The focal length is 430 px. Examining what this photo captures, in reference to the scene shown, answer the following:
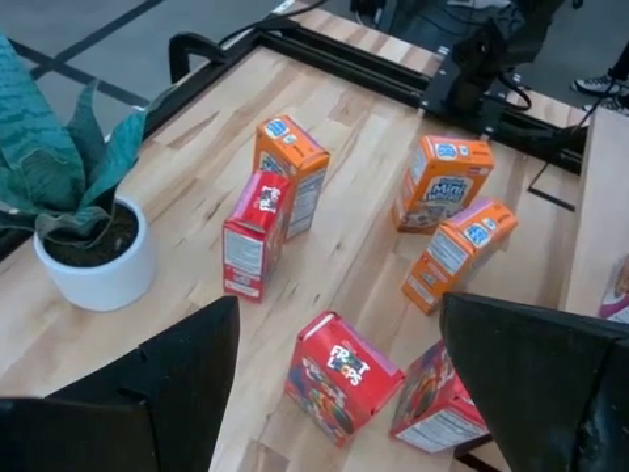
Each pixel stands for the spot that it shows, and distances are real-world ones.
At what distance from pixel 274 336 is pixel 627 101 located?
2.69m

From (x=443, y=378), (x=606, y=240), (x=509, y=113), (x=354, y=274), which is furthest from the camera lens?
(x=509, y=113)

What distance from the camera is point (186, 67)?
0.69 meters

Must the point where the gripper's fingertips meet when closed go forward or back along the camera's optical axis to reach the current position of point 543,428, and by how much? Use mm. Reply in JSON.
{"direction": "back", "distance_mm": 40}

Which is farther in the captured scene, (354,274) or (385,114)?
(385,114)

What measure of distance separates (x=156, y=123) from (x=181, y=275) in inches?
9.66

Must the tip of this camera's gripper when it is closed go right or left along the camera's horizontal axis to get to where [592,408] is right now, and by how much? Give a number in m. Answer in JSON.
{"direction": "right", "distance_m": 0.032}

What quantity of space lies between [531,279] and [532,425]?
0.51m

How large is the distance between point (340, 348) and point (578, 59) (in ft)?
10.04

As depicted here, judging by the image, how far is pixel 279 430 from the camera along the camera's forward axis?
0.38 meters

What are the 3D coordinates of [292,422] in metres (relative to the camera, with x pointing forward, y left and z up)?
(0.388, 0.020, -0.172)

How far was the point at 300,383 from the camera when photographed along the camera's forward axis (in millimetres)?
358

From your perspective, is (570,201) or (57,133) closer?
(57,133)

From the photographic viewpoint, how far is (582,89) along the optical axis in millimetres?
2413

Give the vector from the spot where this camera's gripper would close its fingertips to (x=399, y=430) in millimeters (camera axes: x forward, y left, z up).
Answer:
(271, -69, -155)

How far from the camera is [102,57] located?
202.3cm

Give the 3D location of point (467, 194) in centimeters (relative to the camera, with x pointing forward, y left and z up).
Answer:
(49.6, -17.5, 4.7)

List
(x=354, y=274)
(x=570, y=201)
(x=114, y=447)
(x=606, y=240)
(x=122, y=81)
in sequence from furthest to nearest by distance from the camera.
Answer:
(x=122, y=81) > (x=570, y=201) > (x=354, y=274) > (x=606, y=240) > (x=114, y=447)

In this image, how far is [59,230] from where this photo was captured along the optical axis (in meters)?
0.34

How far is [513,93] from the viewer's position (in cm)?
74.7

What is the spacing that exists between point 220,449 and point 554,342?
1.183 ft

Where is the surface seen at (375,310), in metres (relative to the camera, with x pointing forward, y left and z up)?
(0.475, -0.067, -0.083)

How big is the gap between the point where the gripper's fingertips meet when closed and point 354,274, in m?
0.39

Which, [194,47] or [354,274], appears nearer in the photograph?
[354,274]

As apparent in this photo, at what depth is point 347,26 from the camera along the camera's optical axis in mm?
829

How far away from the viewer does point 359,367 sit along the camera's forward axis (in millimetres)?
300

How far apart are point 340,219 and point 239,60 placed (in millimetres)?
354
